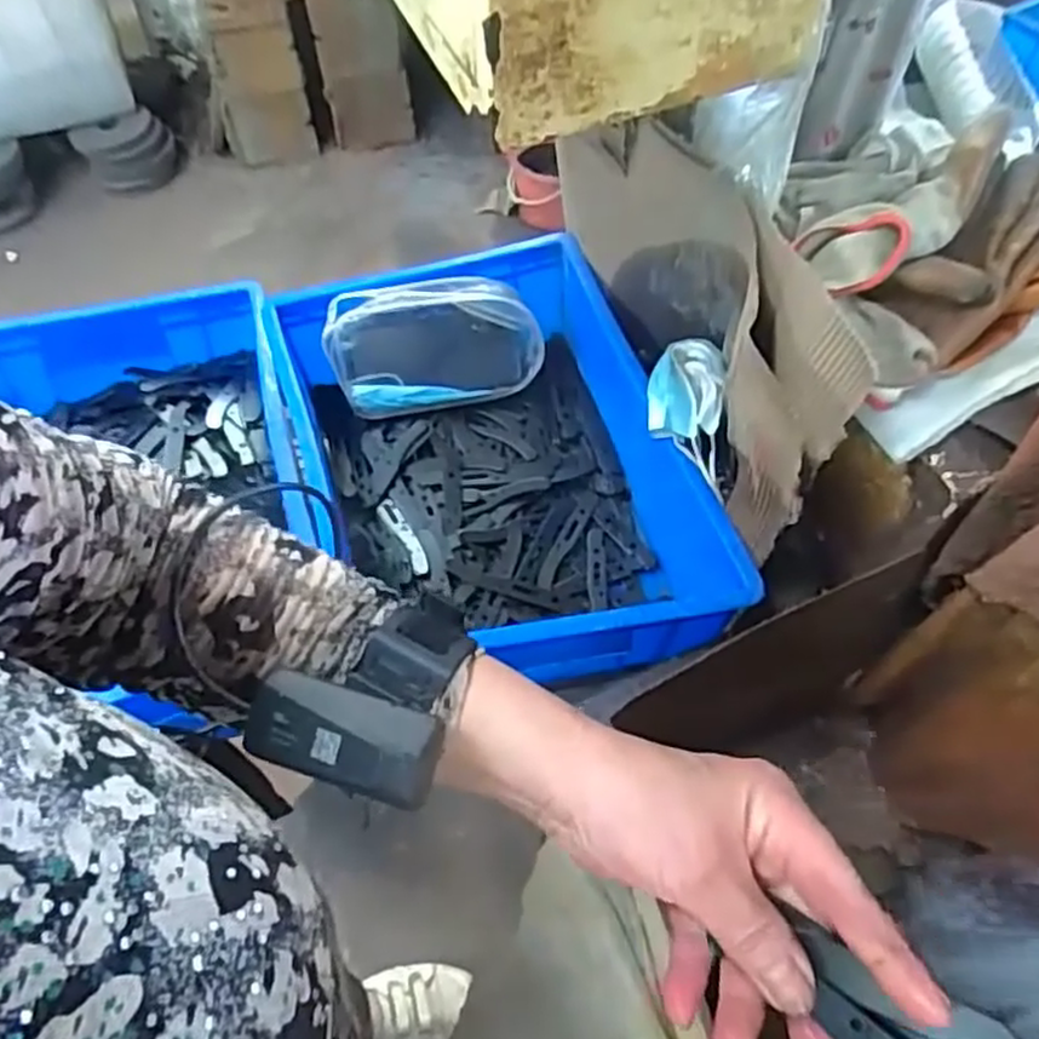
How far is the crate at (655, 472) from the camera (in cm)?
73.2
